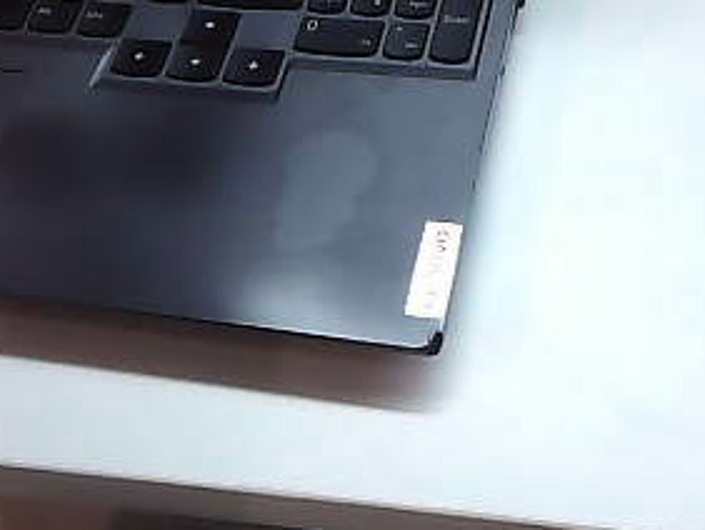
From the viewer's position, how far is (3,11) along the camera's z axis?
1.355 feet

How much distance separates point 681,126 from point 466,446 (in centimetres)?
13.0

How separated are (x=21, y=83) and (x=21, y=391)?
110 millimetres

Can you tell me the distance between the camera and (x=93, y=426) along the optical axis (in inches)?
13.28

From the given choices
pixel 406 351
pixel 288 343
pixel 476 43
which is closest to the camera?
pixel 406 351

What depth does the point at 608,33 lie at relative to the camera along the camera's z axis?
0.390 meters

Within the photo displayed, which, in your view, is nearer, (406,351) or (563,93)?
(406,351)

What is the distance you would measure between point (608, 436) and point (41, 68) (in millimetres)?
227

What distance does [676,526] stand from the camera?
0.968 ft

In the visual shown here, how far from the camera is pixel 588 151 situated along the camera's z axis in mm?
363

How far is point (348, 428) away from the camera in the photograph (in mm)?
324

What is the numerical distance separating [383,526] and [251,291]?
0.076 meters

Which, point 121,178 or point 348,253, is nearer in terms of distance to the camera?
point 348,253

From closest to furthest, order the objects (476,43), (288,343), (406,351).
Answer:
1. (406,351)
2. (288,343)
3. (476,43)

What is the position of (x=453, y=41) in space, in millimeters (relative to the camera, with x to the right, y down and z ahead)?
(33, -74, 370)

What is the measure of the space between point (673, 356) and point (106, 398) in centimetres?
16.6

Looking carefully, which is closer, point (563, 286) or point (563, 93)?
point (563, 286)

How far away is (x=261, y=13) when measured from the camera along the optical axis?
392 millimetres

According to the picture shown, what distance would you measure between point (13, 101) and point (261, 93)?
0.285 feet

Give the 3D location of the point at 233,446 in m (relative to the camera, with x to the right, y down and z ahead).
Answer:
(-0.034, 0.051, 0.327)

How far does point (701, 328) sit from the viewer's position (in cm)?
32.4

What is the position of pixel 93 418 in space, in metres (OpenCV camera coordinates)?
(-0.076, 0.045, 0.339)

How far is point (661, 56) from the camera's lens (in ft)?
1.248
